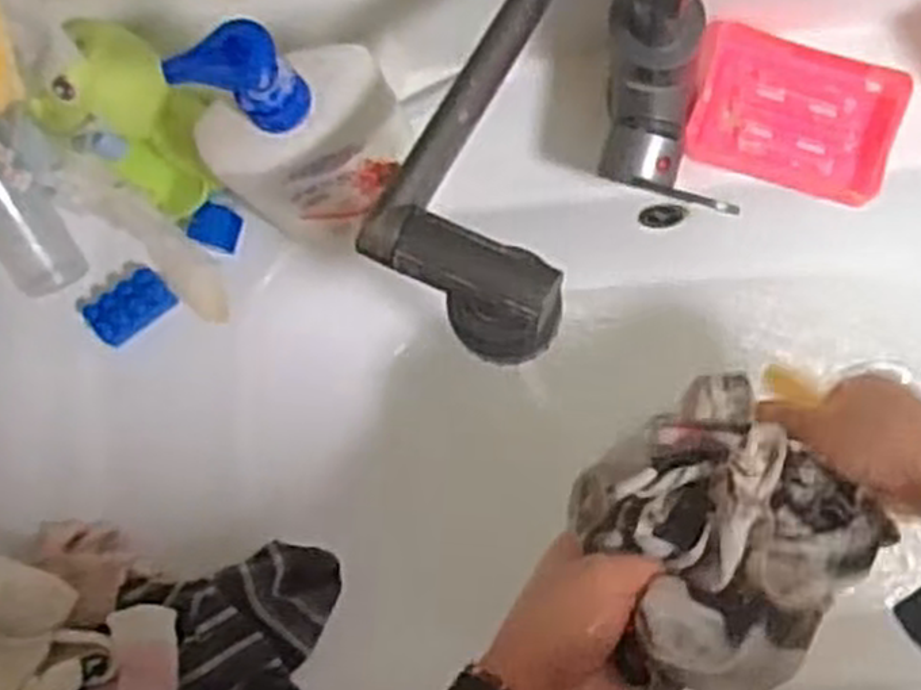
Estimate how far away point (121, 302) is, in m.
0.626
